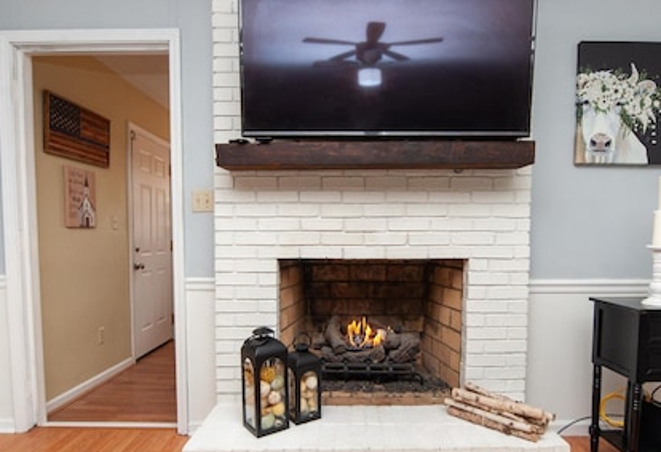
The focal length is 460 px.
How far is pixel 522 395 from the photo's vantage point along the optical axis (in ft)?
6.72

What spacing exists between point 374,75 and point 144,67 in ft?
7.50

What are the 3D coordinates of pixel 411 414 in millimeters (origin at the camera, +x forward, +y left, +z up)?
(1967, -367, -851)

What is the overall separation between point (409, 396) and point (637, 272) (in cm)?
130

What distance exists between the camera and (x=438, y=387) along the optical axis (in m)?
2.15

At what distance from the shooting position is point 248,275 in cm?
212

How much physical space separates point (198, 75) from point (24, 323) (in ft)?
5.11

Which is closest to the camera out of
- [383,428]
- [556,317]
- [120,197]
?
[383,428]

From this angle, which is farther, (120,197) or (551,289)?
(120,197)

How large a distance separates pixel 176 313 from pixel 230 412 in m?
0.60

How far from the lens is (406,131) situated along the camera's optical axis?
6.39 ft

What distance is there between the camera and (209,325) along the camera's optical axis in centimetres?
232

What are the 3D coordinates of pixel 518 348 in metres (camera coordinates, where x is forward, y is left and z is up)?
(2.05, -0.89, -0.58)

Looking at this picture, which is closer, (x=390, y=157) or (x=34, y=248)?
(x=390, y=157)

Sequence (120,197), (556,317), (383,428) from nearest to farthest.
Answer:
(383,428), (556,317), (120,197)

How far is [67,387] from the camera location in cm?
286

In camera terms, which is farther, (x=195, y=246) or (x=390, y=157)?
(x=195, y=246)

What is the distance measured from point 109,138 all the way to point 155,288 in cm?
139

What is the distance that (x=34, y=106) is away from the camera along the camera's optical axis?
2765mm

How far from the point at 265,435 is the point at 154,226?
2897 millimetres

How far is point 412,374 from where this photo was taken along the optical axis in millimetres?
2209

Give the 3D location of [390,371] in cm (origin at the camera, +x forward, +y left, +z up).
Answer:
(220, -30, -73)

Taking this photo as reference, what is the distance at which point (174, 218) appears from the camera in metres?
2.34
